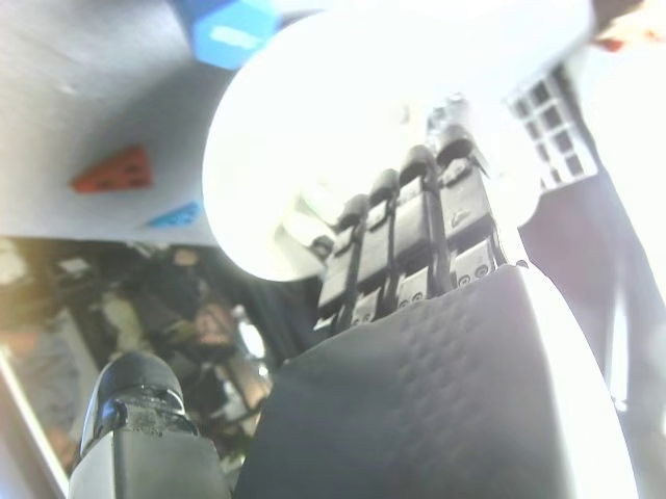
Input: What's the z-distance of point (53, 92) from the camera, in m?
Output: It's roughly 0.148 m from the lens.
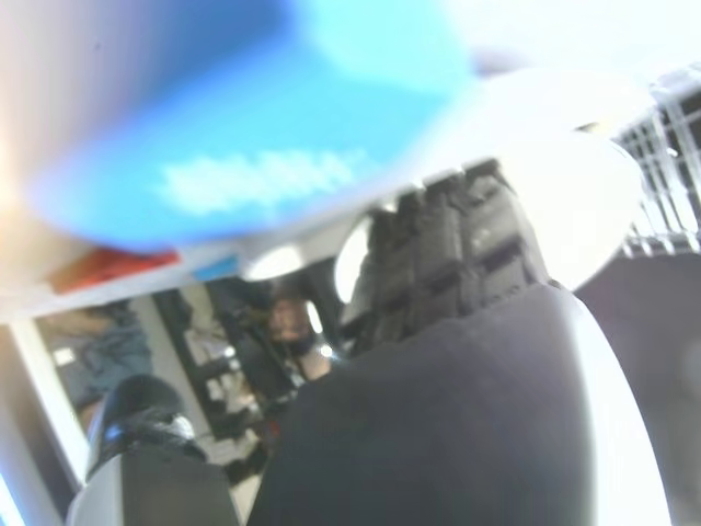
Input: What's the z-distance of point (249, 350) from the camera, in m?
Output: It's roughly 2.143 m from the lens.
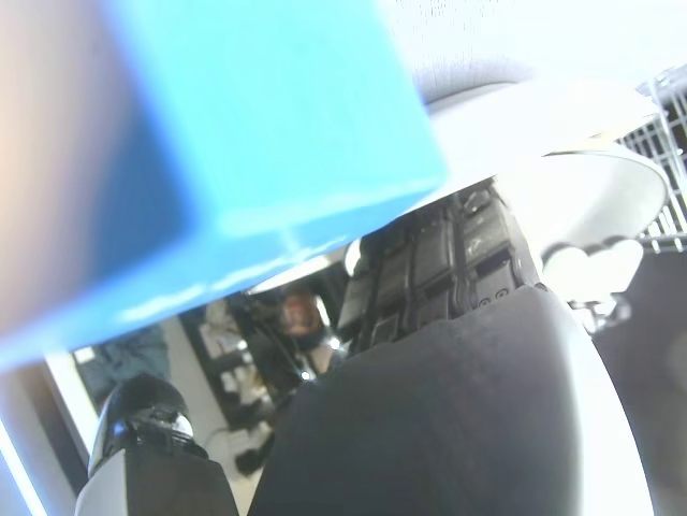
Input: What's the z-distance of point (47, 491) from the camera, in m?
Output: It's roughly 0.357 m from the lens.
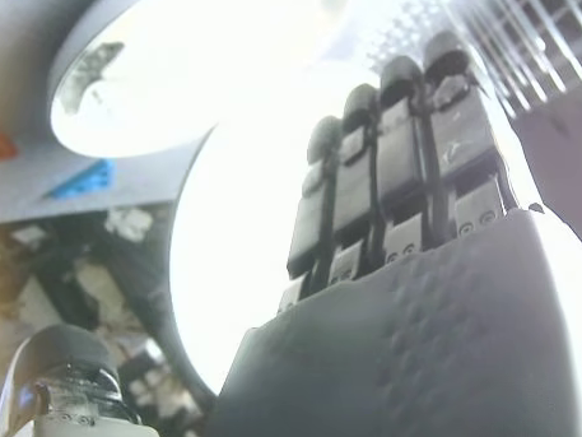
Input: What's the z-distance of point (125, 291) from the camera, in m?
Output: It's roughly 2.233 m from the lens.
